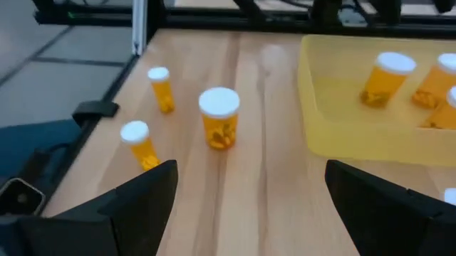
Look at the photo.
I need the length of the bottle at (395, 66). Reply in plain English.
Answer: Around 7.6 centimeters long.
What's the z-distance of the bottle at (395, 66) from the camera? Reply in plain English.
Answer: 28.9 centimeters.
